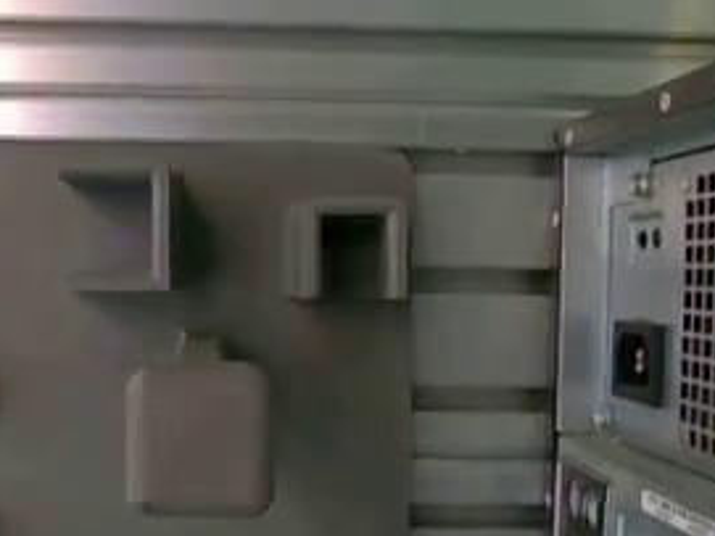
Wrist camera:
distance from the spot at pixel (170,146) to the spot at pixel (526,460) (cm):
16.0
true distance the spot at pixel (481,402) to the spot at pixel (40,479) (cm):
14.9
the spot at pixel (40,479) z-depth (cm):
33.0
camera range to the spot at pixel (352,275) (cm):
33.6
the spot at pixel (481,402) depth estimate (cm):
36.1
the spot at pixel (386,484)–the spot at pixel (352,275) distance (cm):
7.1
